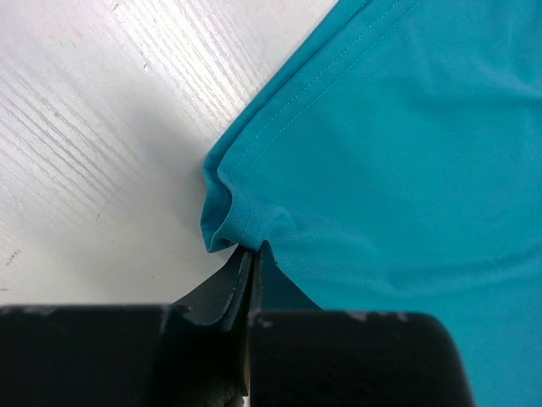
distance from camera to the spot at [398, 233]? Reply in plain English.
=> It's 0.217 metres away.
what is distance between the spot at [326, 302] and the spot at [320, 251]
Reply in plain English.
=> Roughly 0.035 metres in a straight line.
Depth comparison between the spot at [171, 248] and the spot at [326, 302]: which is farther? Reply in plain English.
=> My answer is the spot at [326, 302].
Which of the spot at [502, 272] and the spot at [318, 241] is the camera farther from? Reply in plain English.
=> The spot at [502, 272] lies farther out.
What's the camera depth reading for the spot at [320, 251]? Reply in plain English.
=> The depth is 0.202 metres.
camera to the spot at [402, 53] distance pls
Reply in plain English.
=> The camera is 0.181 metres from the spot at [402, 53].
